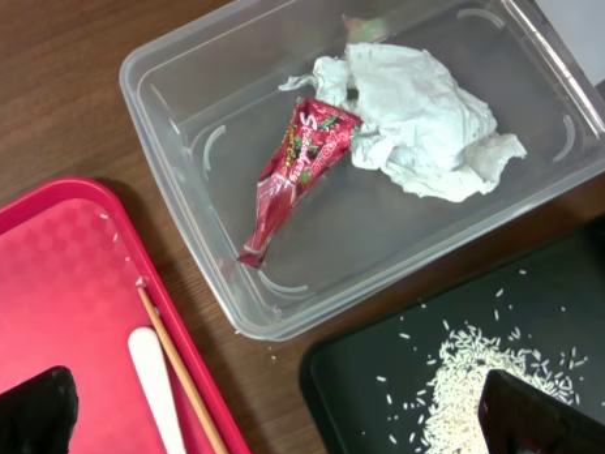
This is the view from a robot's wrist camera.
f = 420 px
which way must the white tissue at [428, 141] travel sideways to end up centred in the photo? left
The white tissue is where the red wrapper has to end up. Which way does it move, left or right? right
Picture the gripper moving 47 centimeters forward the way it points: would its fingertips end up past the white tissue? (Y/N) Y
